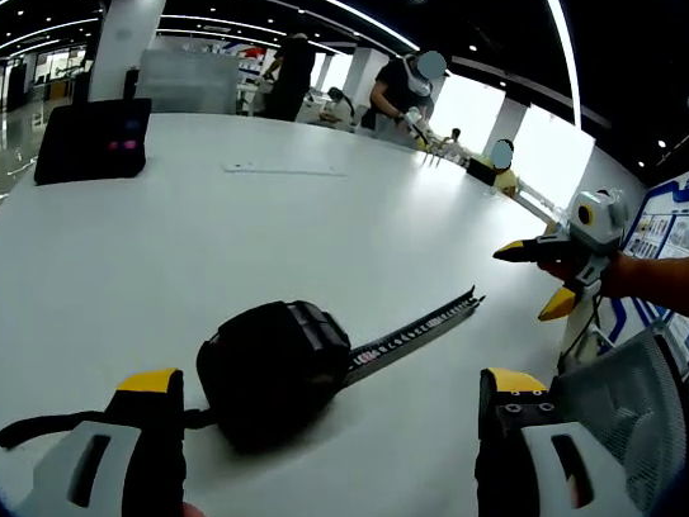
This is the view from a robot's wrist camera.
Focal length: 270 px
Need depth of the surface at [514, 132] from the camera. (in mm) 4090 mm.
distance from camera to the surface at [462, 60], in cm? 396.1 cm.
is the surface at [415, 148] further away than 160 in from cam No.
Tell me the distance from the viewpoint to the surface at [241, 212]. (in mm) 347 mm.
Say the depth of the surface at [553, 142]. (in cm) 351.6 cm.
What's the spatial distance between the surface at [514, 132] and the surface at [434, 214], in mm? 5259 mm.
